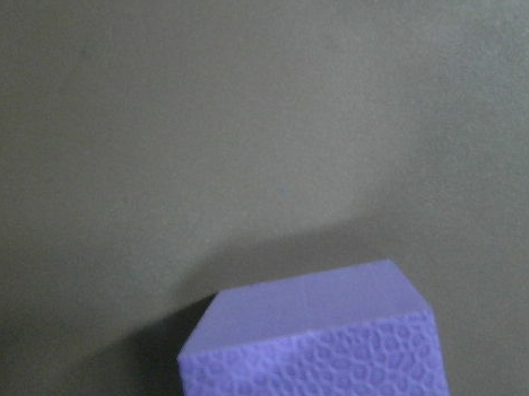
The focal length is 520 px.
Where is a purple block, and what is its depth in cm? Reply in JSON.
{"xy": [326, 357], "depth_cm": 12.1}
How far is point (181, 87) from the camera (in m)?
0.179
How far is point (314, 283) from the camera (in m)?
0.165
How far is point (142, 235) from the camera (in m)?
0.181
